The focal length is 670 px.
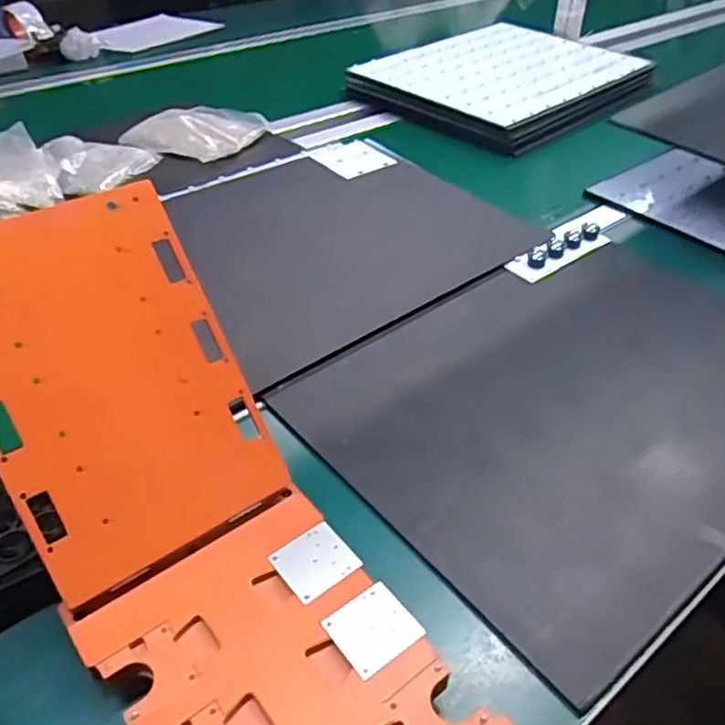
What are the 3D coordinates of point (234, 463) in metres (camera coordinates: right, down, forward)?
(-0.088, 0.070, 0.460)

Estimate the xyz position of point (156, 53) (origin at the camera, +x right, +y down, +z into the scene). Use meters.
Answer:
(-0.435, -0.654, 1.411)

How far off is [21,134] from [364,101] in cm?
53.1

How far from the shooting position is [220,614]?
412 millimetres

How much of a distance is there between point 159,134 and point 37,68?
1.675 feet

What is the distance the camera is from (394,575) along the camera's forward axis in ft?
1.559

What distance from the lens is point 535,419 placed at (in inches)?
23.19

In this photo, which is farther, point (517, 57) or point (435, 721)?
point (517, 57)

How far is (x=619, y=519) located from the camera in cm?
52.0

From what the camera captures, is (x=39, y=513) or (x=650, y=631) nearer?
(x=39, y=513)

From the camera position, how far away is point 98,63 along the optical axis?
1.360 metres

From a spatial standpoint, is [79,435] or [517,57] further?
[517,57]

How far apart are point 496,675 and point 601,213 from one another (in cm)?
65.4

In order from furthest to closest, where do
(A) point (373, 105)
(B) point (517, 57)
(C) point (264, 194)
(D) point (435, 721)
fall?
(B) point (517, 57)
(A) point (373, 105)
(C) point (264, 194)
(D) point (435, 721)

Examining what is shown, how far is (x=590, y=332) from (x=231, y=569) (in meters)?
0.432

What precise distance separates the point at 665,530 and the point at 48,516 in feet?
1.420

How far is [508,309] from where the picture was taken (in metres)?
0.694

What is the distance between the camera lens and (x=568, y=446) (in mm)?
574

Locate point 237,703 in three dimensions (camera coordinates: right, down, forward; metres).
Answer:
(-0.070, 0.191, 0.373)

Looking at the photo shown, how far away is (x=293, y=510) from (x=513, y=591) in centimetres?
16.4

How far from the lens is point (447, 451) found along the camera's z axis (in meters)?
0.557

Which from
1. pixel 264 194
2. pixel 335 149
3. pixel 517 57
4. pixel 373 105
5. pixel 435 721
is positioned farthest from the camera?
pixel 517 57

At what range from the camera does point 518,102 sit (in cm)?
106.5
